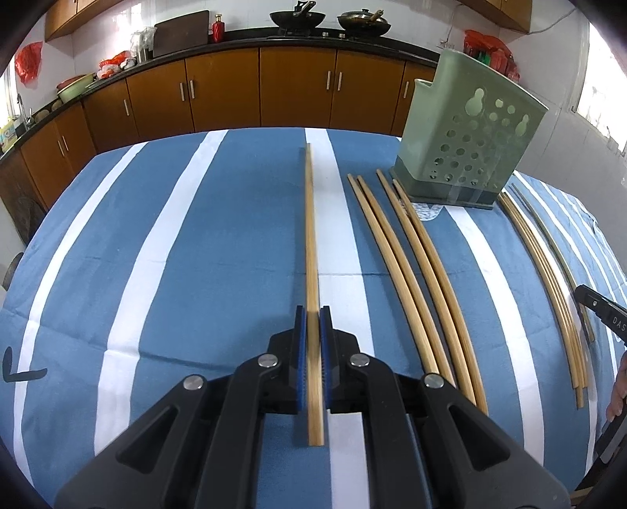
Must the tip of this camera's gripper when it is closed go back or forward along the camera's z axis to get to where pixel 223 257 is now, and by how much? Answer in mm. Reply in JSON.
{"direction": "forward", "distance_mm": 20}

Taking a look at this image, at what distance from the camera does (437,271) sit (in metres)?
0.151

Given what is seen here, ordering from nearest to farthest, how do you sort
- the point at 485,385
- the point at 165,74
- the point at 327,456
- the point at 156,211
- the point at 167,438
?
the point at 167,438 → the point at 327,456 → the point at 485,385 → the point at 156,211 → the point at 165,74

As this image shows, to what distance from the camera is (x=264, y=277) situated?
0.472ft

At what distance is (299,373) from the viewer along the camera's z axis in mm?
71

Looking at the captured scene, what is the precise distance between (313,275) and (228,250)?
0.197ft

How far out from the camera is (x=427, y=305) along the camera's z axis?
0.458 feet

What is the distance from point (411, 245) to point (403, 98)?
1.334 metres

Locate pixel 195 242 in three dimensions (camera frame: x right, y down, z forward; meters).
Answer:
(-0.084, -0.009, 0.157)

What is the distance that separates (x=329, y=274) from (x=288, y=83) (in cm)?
121.3

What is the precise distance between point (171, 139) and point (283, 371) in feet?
1.106

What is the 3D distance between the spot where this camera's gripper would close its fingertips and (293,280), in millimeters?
27

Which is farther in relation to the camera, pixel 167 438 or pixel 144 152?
pixel 144 152

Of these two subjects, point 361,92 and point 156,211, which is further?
point 361,92

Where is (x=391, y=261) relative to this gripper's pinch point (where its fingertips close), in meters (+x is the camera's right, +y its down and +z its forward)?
(0.052, -0.031, 0.022)

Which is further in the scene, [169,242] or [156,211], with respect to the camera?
[156,211]

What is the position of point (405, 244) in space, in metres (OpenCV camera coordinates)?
(0.069, -0.009, 0.171)

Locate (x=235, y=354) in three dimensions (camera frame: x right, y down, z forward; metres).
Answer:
(-0.040, 0.051, 0.113)

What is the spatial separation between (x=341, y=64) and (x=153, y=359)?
4.325ft

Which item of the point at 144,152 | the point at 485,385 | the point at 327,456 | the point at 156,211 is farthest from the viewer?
the point at 144,152

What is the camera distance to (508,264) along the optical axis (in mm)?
168

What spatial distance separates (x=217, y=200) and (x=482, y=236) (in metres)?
0.240

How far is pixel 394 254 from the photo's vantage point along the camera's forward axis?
162 mm

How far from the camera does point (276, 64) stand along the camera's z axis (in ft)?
2.903

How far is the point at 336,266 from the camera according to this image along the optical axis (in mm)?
153

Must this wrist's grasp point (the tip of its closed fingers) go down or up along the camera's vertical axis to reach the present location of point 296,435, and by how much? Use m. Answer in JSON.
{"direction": "down", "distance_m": 0.049}

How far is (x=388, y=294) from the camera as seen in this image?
0.143 meters
